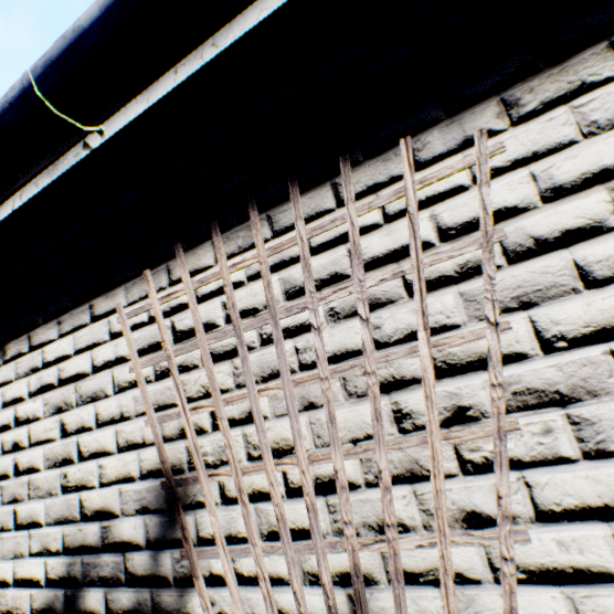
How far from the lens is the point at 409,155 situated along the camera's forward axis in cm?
102

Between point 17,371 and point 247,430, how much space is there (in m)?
1.51

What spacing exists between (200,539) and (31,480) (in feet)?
3.47

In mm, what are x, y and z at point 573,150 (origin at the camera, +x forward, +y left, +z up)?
(852, -654, 383)

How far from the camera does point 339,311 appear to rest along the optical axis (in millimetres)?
1080

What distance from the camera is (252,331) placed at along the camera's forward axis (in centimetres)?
122

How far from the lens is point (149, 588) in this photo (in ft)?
4.15

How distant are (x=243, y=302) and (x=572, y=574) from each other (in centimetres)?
112

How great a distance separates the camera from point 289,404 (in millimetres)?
1081

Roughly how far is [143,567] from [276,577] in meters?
0.58

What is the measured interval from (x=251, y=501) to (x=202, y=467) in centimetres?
20

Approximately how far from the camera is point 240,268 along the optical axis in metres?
1.27

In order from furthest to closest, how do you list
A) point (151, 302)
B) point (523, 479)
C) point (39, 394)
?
point (39, 394), point (151, 302), point (523, 479)

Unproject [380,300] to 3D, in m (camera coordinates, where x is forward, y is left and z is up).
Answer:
(1.02, -0.21, 0.02)

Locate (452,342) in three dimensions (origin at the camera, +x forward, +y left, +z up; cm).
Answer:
(90, -37, -9)

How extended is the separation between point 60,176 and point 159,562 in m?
1.69

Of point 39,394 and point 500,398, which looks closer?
point 500,398

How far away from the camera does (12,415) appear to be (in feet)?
6.06

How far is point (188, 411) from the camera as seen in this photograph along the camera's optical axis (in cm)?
127

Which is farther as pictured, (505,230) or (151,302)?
(151,302)

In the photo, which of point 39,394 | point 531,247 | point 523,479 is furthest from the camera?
point 39,394

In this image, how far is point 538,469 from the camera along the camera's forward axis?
791 millimetres

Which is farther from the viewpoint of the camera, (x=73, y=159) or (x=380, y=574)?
(x=73, y=159)
